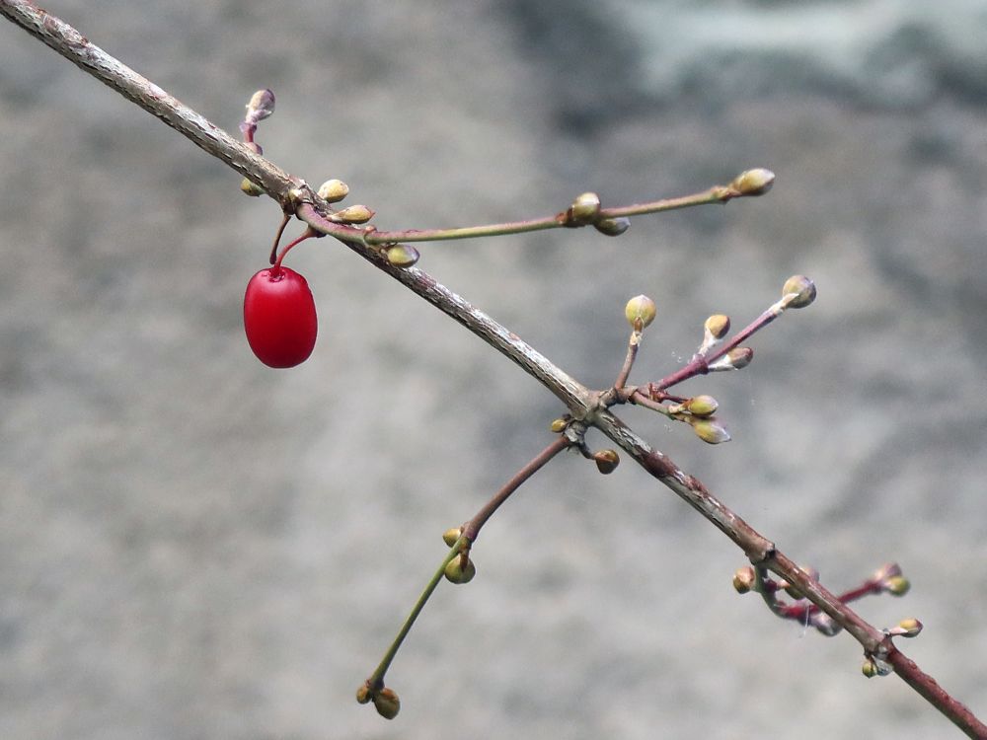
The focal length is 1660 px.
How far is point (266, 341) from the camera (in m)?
0.25
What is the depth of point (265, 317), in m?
0.25
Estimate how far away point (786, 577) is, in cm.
23.0
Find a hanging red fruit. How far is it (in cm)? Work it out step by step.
Position in the image: (279, 317)
Edge pixels: (273, 266), (286, 366)
Apparent size = √((286 − 273)² + (366 − 266)²) = 101 px
Real size ≈ 1.5 cm
Distance = focal length × real size ÷ apparent size = 1660 × 1.5 ÷ 101 = 24.7 cm
